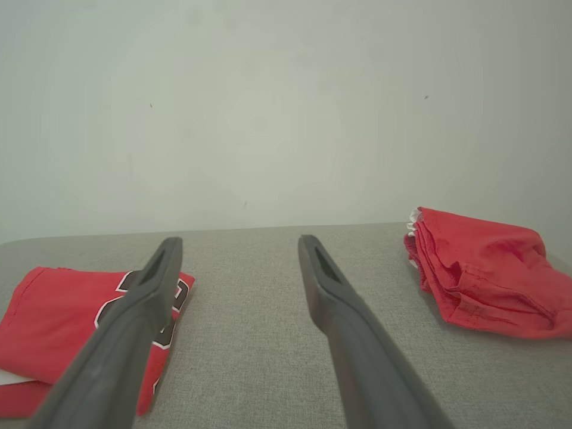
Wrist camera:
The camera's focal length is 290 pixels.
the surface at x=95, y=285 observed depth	28 cm.
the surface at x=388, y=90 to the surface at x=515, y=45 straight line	22 cm.
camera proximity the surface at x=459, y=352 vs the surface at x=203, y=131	The surface at x=459, y=352.
